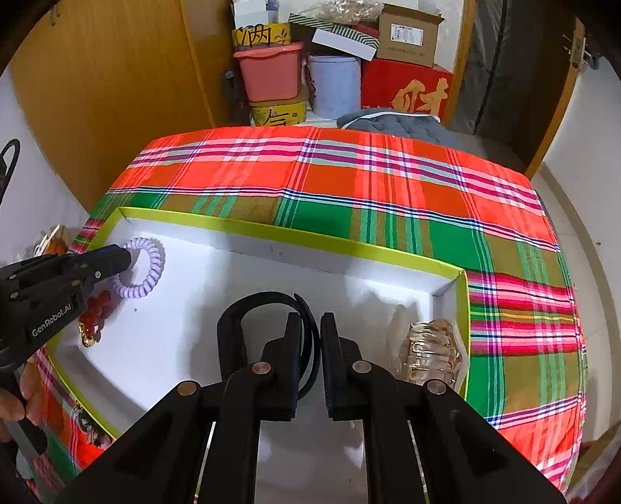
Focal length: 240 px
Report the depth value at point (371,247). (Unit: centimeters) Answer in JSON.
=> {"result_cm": 13.1}
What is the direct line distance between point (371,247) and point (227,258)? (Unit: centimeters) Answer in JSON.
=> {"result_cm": 9.9}
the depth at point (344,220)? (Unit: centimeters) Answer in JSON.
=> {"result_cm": 18.4}
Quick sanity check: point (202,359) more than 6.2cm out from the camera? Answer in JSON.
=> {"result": true}
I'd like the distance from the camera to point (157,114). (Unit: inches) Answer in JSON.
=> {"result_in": 19.5}
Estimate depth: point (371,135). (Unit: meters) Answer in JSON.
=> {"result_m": 0.250}
